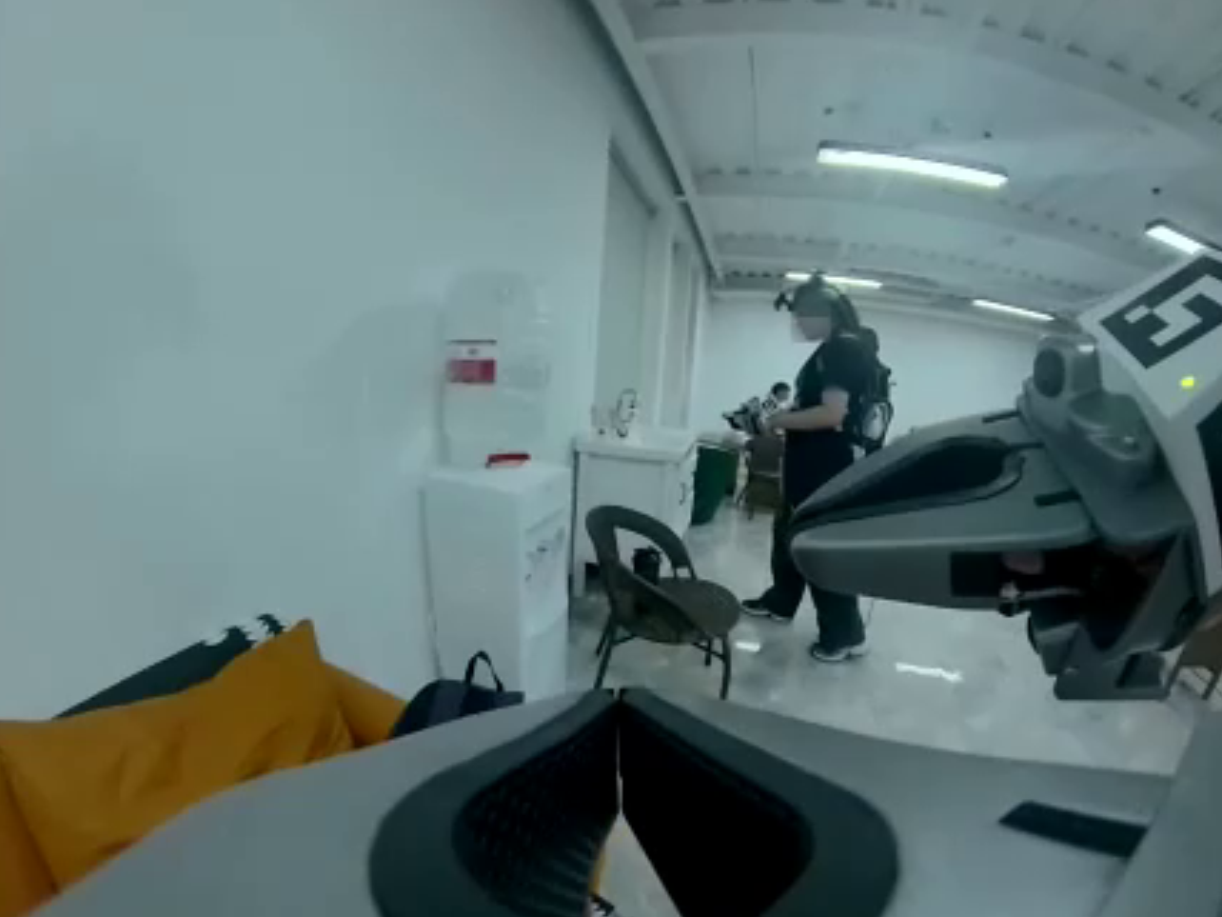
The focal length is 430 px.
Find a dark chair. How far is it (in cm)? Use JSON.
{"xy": [658, 592], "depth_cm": 109.7}
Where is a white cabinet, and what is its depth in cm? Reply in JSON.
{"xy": [495, 552], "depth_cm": 99.5}
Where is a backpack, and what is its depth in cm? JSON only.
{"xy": [458, 698], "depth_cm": 57.7}
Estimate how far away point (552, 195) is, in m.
1.457
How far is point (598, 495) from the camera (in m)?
2.020
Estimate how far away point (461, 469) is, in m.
1.036
